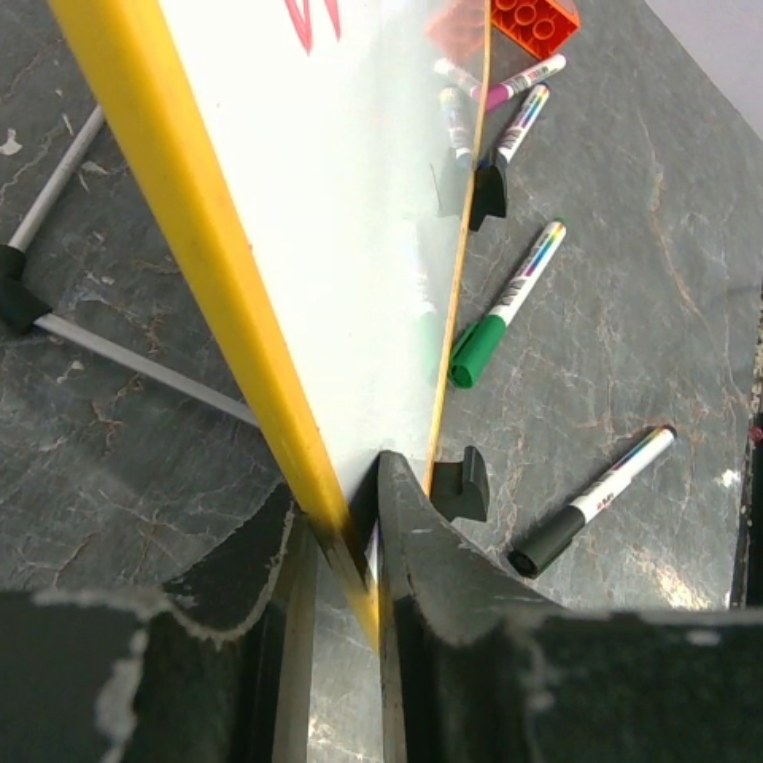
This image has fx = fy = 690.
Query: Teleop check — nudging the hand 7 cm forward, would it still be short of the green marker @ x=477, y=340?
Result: yep
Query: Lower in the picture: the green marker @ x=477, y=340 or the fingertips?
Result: the fingertips
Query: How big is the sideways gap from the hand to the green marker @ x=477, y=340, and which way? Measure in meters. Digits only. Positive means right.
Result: 0.053
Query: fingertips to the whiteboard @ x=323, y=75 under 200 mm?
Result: yep
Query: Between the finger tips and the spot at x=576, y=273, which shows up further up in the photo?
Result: the spot at x=576, y=273
